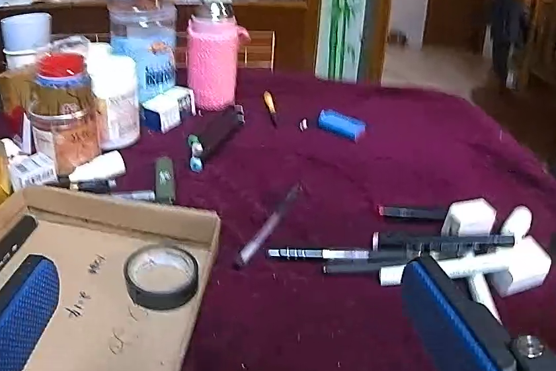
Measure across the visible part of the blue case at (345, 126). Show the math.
Real span ≈ 7.2 cm
Edge pixels: (319, 116), (363, 133)
Apparent span = √((363 − 319)² + (133 − 116)²) = 47 px
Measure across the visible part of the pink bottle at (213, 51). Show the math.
Real span ≈ 7.9 cm
Edge pixels: (187, 49), (238, 53)
Apparent span = √((238 − 187)² + (53 − 49)²) = 51 px
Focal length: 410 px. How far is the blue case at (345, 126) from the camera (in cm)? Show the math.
Distance from the camera = focal length × real span / apparent span = 410 × 7.2 / 47 = 62.8 cm
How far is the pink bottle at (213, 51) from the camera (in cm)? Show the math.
Distance from the camera = focal length × real span / apparent span = 410 × 7.9 / 51 = 63.5 cm
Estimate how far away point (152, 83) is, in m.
0.589
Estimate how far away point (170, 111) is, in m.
0.577
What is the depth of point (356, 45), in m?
1.489
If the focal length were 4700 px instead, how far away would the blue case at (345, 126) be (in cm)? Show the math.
Distance from the camera = focal length × real span / apparent span = 4700 × 7.2 / 47 = 720.0 cm
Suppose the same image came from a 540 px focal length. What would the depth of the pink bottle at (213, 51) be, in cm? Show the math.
Distance from the camera = focal length × real span / apparent span = 540 × 7.9 / 51 = 83.6 cm
